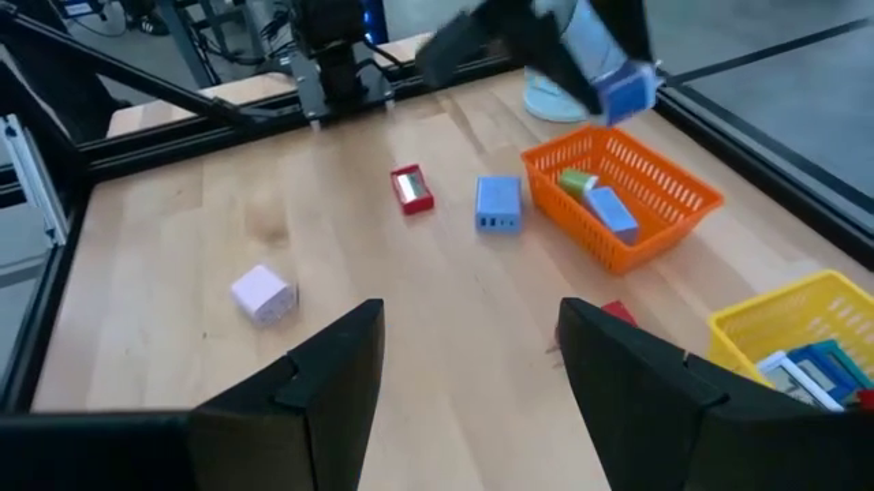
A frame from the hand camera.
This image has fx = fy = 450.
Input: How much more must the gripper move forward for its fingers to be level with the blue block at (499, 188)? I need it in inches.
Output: Approximately 13.9 inches.
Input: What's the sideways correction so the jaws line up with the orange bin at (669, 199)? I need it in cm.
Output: Just about 21.7 centimetres to the right.
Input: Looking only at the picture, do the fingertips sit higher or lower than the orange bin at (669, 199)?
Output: The fingertips are lower in the picture.
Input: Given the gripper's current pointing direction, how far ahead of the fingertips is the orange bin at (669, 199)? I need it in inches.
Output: Looks like 12.7 inches.
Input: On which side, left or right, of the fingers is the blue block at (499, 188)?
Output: Right!
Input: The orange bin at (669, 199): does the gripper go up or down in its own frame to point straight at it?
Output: You'd move down.
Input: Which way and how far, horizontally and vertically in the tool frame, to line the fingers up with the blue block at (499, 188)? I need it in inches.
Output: Go 2.2 inches to the right and 2.1 inches down.
